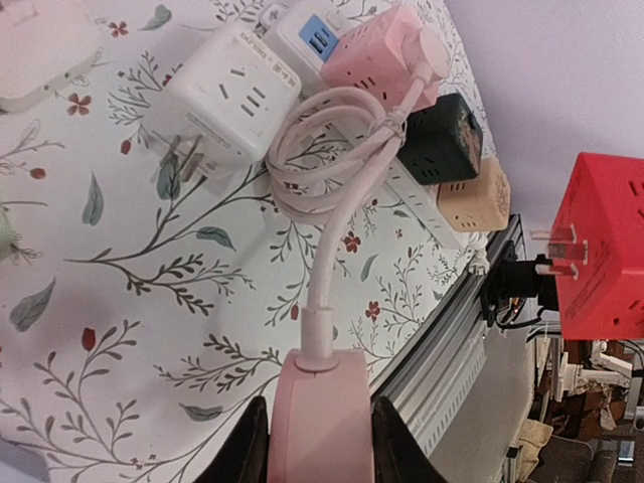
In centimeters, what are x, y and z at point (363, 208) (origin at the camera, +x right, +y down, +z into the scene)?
(3.8, -2.4, 28.8)

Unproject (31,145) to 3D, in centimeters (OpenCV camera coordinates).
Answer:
(-14.0, -4.5, 12.3)

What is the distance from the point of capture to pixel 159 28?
170 mm

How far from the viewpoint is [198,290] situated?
18.3cm

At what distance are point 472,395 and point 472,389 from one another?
0.037 feet

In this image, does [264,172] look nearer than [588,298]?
No

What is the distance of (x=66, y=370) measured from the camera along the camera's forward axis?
0.128 meters

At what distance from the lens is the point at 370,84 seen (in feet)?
0.685

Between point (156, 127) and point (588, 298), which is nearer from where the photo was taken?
point (588, 298)

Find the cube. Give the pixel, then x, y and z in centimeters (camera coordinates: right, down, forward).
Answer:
(604, 251), at (9.6, 0.5, 8.7)

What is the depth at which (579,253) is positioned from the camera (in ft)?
0.341

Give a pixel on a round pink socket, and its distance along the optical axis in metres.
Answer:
[323,418], 0.084 metres

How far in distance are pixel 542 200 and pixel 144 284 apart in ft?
2.412

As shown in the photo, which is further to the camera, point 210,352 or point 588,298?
point 210,352

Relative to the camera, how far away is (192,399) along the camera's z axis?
0.565 feet

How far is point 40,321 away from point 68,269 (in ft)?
0.098

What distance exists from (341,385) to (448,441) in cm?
40.3

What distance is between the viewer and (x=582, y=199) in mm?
106

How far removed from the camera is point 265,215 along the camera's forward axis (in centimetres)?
21.9
